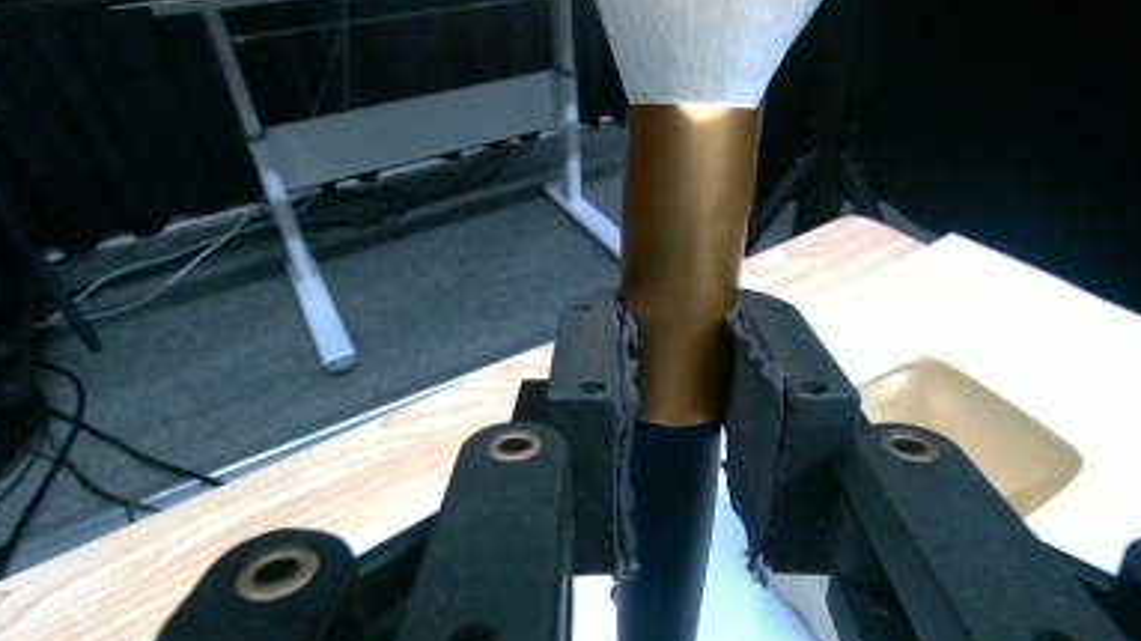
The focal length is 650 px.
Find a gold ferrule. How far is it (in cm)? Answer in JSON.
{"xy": [686, 374], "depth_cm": 9.6}
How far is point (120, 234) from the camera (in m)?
1.780
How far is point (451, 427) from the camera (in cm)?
42.1
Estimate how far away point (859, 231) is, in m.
0.609
